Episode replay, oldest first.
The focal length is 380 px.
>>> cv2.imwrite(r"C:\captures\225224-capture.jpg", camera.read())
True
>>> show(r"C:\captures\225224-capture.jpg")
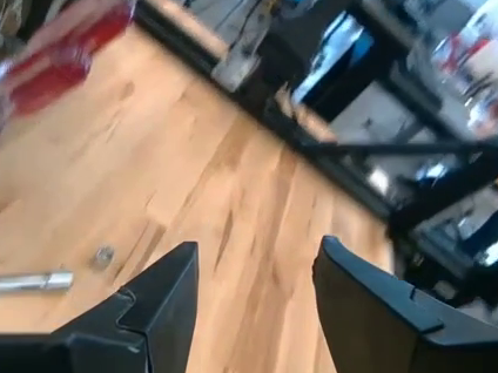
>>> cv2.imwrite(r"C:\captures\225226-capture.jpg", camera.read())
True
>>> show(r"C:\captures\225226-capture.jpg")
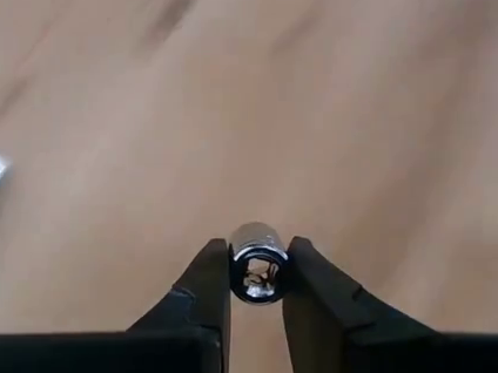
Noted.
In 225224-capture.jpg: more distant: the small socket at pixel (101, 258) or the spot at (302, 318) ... spot at (302, 318)
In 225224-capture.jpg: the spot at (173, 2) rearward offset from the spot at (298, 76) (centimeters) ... 13.9
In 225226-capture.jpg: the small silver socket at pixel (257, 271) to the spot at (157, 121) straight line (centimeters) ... 9.6
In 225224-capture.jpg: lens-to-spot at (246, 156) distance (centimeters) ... 59.5
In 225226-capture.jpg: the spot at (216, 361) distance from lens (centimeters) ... 5.1
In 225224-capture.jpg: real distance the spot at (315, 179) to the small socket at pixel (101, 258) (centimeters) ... 42.6
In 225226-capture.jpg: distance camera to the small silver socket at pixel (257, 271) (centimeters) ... 9.3
